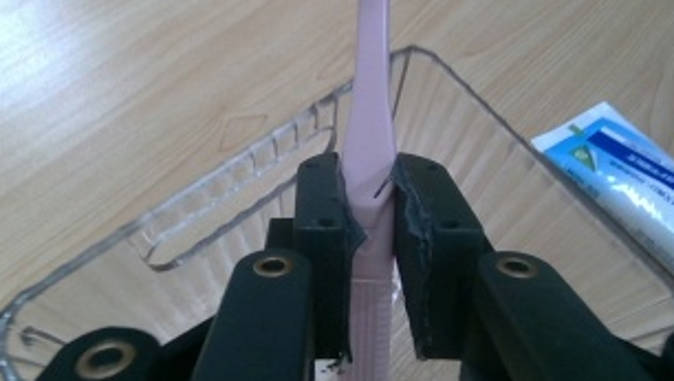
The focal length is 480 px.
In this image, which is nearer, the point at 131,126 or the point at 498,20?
the point at 131,126

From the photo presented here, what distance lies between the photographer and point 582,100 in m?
0.28

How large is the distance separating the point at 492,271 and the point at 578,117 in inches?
8.58

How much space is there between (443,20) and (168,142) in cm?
18.1

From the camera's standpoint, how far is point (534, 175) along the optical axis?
120 millimetres

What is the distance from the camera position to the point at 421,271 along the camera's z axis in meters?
0.08

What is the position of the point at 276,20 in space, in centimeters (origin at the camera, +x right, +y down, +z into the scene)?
(-3.6, -10.1, 28.7)

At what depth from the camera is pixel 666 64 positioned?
0.30 metres

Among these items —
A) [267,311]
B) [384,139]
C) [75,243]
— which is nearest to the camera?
[267,311]

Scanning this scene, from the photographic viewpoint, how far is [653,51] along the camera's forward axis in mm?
301

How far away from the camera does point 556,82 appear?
28.0 centimetres

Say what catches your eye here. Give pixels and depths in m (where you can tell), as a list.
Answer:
- pale pink toothbrush (368,159): 0.104 m
- clear plastic box (199,212)

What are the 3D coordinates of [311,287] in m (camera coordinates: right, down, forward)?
(-0.004, 0.015, 0.073)

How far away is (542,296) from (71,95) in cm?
25.3

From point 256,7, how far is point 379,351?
245 mm

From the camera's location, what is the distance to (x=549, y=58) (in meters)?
0.29

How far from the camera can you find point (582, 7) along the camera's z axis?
1.038ft

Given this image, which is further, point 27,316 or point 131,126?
point 131,126
